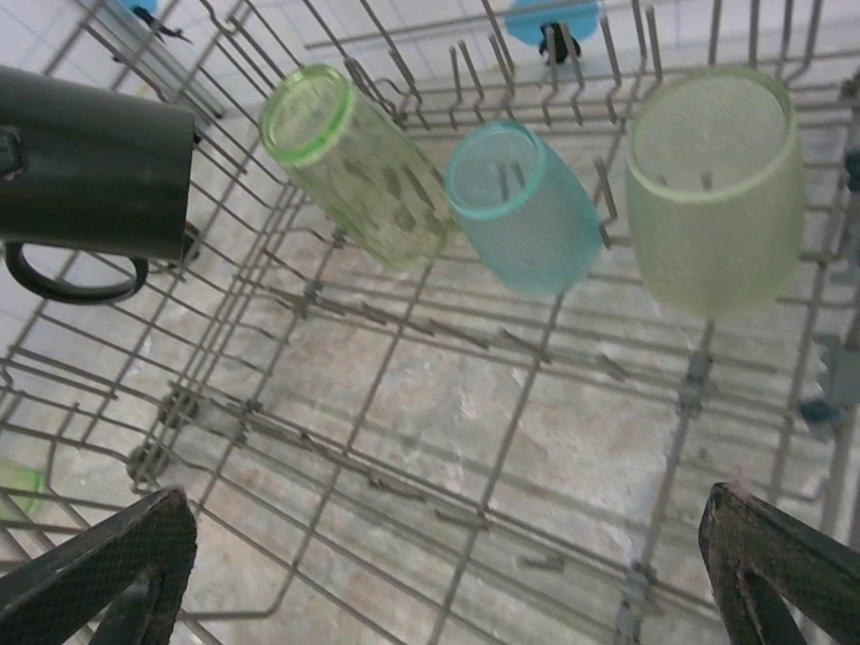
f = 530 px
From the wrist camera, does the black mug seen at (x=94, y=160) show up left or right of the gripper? Left
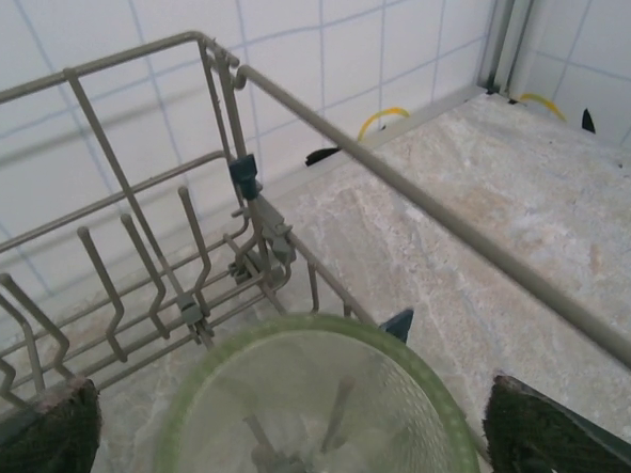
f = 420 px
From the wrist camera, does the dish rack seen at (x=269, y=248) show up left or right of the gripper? Left
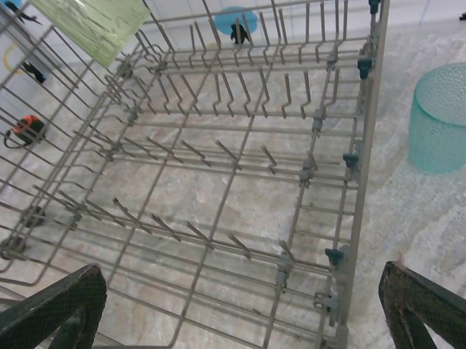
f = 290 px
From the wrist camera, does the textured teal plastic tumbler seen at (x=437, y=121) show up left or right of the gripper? Right
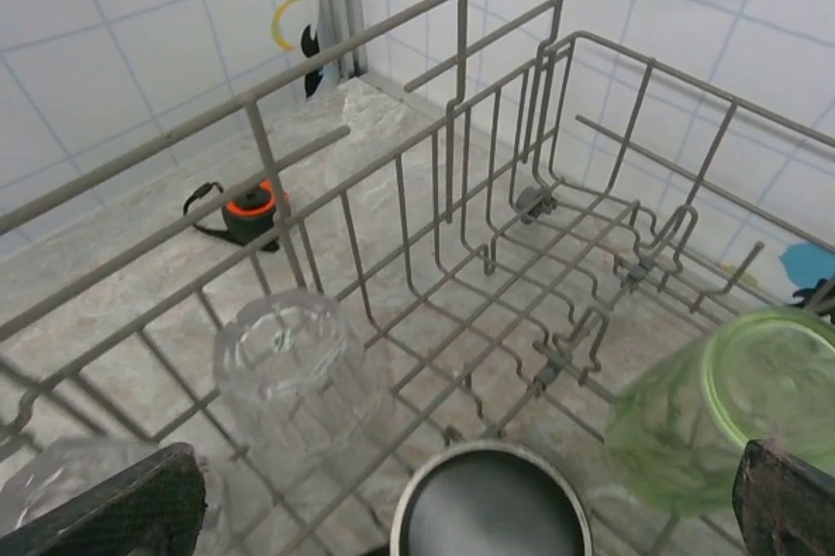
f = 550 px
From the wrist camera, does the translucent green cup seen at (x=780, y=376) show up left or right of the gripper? Right
